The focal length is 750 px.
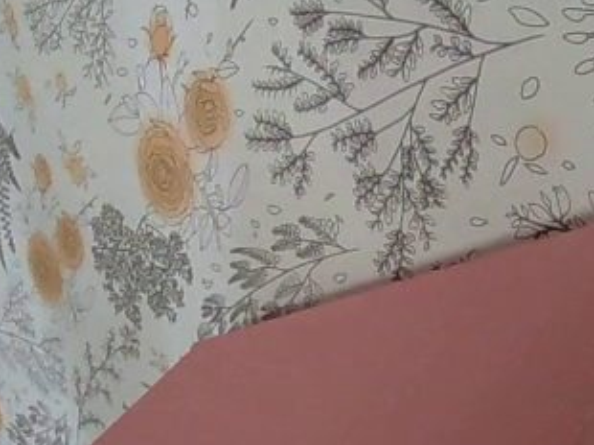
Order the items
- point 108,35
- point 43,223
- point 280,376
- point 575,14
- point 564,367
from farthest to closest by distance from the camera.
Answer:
point 43,223 > point 108,35 > point 280,376 > point 575,14 > point 564,367

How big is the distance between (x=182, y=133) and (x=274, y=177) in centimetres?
5.6

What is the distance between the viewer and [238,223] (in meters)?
0.286

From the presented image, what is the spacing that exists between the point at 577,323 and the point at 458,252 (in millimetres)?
79

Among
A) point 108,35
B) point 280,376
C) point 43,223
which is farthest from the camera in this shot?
point 43,223

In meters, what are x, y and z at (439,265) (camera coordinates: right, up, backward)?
(0.042, -0.013, -0.216)

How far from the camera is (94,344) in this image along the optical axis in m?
0.402

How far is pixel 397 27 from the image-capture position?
21.1cm

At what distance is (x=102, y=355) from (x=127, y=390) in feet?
0.082

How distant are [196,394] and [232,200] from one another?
8.6 centimetres

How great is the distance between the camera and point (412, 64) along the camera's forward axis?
0.209 metres

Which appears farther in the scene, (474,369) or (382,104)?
(382,104)

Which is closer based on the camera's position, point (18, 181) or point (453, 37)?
point (453, 37)

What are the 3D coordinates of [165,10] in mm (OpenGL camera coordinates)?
(-50, 81, -293)

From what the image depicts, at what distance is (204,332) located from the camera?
319 mm

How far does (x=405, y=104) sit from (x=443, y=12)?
0.029 metres

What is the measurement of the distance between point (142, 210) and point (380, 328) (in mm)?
177

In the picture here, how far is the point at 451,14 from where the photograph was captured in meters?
0.196

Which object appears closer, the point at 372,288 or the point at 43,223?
the point at 372,288

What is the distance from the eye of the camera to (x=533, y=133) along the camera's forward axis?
0.185 metres

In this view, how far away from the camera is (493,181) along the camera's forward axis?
197mm

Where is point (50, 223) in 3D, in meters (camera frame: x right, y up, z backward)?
(-0.129, -0.001, -0.409)

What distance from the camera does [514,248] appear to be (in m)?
0.186
